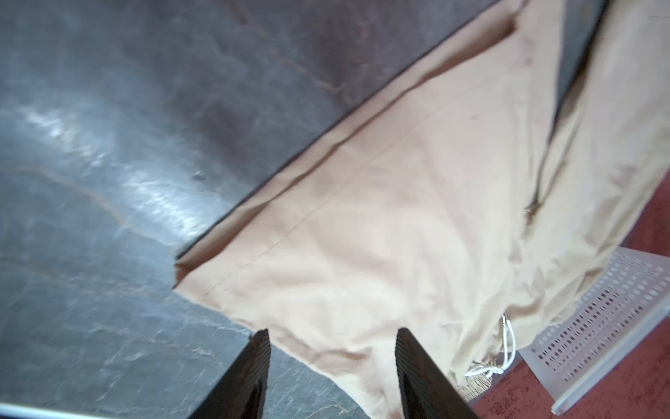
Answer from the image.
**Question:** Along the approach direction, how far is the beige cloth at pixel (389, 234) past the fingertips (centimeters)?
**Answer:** about 10.4 cm

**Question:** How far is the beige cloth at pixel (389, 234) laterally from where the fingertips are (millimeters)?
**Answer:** right: 50 mm

